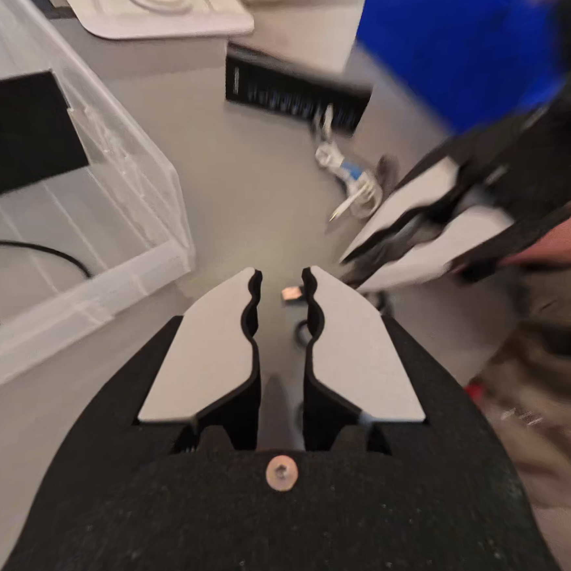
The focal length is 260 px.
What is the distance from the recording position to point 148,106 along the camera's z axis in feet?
0.954

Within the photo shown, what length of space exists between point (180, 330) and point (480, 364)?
285 millimetres

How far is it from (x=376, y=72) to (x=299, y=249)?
1.247ft

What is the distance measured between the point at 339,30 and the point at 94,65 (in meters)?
0.398

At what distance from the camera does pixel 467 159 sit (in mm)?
189

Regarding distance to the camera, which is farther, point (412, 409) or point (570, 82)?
point (570, 82)

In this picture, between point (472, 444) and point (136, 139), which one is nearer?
point (472, 444)

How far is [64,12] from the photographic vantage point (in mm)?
323

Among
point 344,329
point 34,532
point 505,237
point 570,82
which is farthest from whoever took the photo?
point 505,237

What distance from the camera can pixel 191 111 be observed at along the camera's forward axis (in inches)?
11.89

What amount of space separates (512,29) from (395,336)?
0.428 metres

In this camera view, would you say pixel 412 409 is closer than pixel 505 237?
Yes

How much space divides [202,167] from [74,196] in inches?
4.50

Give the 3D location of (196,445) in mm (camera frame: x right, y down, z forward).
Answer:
(-22, 40, 65)

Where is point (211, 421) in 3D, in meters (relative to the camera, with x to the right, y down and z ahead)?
(-0.018, 0.033, 0.063)

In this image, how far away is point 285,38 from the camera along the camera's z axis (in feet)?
1.352

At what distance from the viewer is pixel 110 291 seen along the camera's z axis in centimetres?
15.5

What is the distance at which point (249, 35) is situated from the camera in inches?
15.49

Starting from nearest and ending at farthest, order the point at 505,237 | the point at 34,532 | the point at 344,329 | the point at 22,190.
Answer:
the point at 34,532 → the point at 344,329 → the point at 505,237 → the point at 22,190

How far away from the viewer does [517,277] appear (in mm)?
313

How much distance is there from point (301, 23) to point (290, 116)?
250 mm

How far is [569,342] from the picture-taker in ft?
0.773

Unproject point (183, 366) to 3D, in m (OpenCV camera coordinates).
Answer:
(-0.029, 0.023, 0.074)
